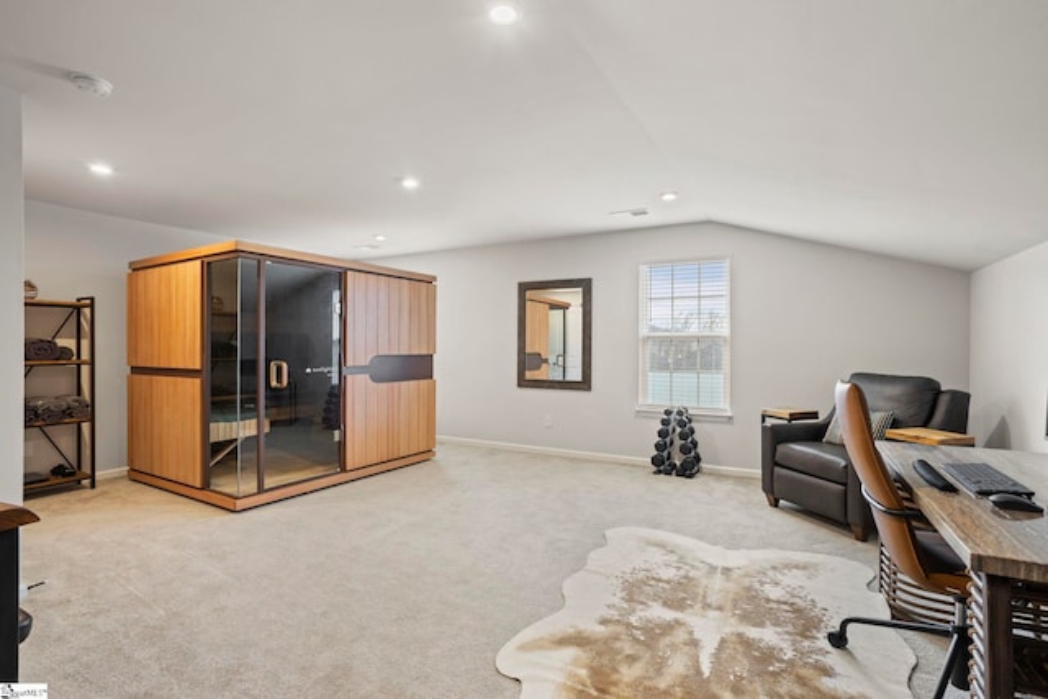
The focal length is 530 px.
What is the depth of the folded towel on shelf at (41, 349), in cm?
426.0
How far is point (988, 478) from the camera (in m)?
1.880
